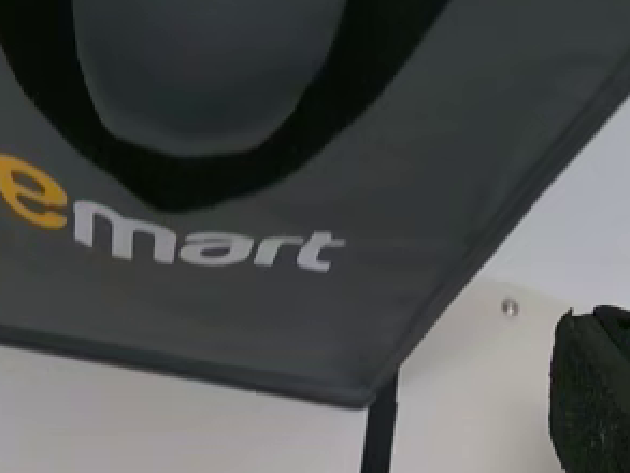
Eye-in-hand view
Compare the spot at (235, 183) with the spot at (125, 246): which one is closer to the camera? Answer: The spot at (235, 183).
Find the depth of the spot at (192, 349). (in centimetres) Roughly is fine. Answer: Approximately 50 cm.
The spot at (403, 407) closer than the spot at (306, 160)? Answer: Nope.
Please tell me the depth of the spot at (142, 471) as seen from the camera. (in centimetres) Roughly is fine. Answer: Approximately 50 cm.
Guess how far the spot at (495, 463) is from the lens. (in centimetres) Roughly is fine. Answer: Approximately 55 cm.
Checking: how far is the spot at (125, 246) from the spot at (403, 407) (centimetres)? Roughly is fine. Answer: Approximately 25 cm.
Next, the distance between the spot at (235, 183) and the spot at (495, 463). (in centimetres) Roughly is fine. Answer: Approximately 34 cm.
